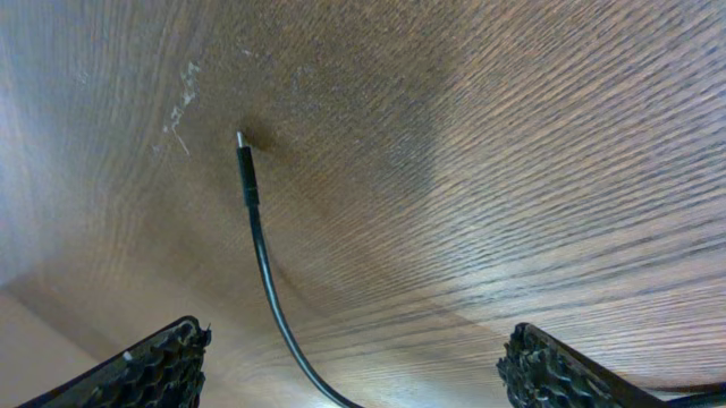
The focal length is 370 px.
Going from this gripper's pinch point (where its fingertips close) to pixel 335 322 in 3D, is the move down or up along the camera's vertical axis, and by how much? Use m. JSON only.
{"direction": "down", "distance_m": 0.040}

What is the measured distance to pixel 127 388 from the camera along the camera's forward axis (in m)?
0.064

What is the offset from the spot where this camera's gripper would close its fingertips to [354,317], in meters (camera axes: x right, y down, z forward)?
(-0.003, 0.033, 0.122)

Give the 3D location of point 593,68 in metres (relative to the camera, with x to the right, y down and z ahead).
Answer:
(0.059, -0.034, 0.092)

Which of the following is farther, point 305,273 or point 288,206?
point 305,273

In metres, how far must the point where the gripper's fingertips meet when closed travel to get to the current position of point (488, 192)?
0.067

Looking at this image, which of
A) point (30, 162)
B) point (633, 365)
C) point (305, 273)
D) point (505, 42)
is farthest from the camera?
point (30, 162)

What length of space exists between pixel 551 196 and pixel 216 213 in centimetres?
17.6

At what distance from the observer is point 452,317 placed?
0.580 ft

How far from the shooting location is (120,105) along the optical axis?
193 millimetres

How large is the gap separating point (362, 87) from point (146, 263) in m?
0.282

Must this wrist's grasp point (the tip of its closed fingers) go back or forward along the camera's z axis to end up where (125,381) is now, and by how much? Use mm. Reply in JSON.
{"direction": "back", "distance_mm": 31}

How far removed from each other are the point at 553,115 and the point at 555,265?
5.8 centimetres

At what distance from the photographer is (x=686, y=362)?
133mm

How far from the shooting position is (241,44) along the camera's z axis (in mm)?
135

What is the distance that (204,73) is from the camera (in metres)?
0.152

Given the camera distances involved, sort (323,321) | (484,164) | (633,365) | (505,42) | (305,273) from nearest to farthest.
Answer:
(505,42) < (484,164) < (633,365) < (305,273) < (323,321)

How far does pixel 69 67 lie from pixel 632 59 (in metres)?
0.245

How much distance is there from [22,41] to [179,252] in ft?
0.500

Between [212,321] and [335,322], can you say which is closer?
[335,322]

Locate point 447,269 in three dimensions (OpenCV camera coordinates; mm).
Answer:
(38, 28, 158)

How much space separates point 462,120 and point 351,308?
0.442 feet

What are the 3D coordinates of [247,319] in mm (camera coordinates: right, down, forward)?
(-88, 92, 290)

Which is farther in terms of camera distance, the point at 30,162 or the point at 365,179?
the point at 30,162

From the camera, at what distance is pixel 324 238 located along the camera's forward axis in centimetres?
18.2

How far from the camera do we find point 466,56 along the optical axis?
0.103 m

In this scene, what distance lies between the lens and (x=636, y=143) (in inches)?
3.85
